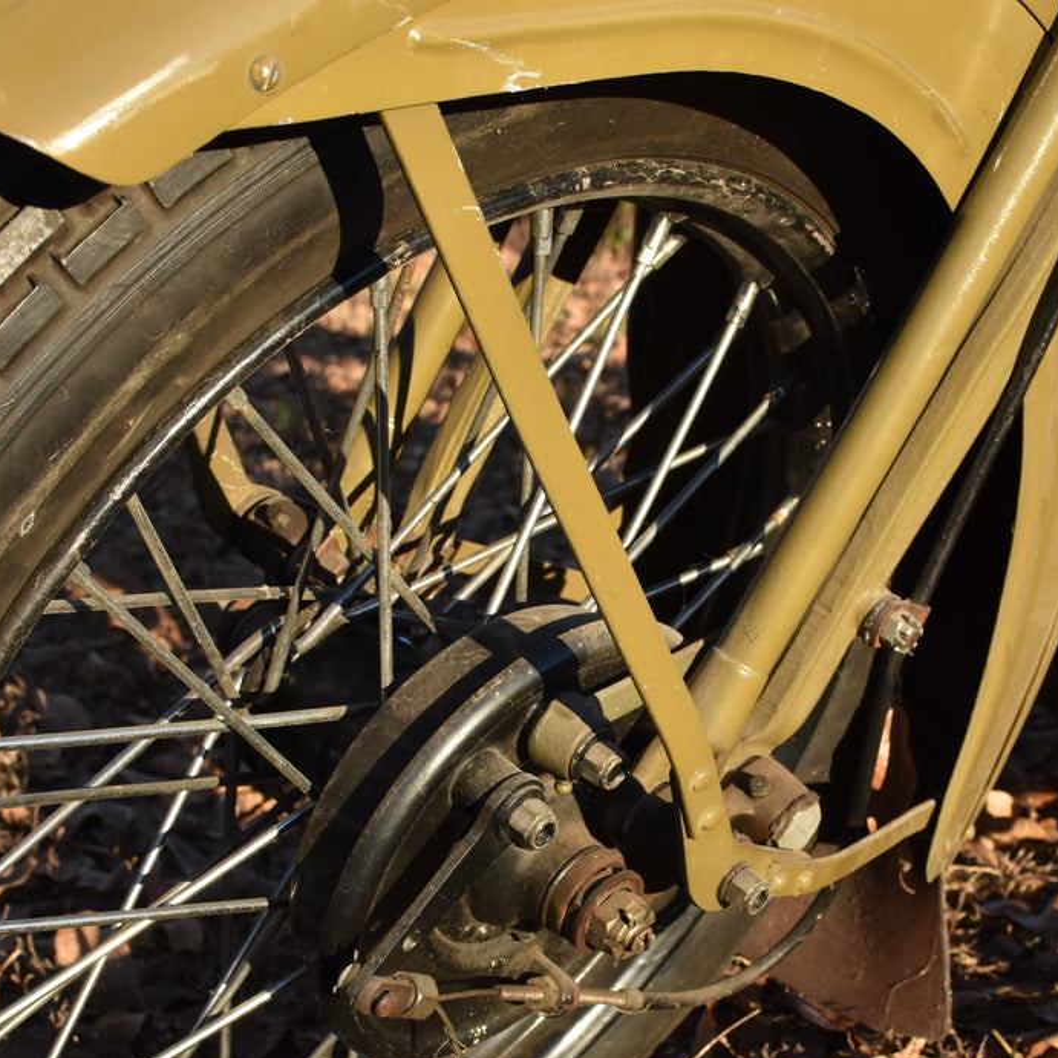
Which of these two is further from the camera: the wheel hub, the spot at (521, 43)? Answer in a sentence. The wheel hub is further away.
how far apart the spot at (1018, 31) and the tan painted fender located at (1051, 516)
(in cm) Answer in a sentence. It's about 16.8cm.
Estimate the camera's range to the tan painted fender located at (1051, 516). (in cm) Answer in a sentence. It's about 82.3cm away.
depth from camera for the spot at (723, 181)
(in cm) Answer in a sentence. The depth is 76.0cm.
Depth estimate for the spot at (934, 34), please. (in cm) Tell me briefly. Close to 72.8cm.
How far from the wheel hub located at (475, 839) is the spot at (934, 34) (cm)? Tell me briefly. Estimated: 28.8cm.
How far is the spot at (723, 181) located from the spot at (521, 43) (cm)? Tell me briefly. 12.5cm or so.
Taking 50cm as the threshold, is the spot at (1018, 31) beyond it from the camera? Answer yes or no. yes
